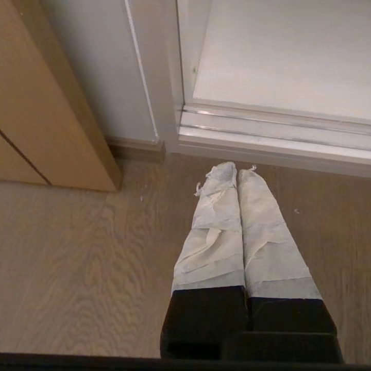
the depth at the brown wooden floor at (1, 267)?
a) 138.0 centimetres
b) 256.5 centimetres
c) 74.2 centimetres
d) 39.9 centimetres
c
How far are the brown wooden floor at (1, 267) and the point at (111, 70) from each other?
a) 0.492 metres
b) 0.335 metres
a
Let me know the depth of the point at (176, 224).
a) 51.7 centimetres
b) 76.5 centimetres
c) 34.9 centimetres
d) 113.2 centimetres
b
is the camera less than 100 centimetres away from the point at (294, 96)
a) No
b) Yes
b
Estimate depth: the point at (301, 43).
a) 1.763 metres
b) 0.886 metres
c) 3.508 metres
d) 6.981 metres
b
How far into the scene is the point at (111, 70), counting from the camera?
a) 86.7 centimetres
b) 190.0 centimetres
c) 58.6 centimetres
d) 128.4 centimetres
c
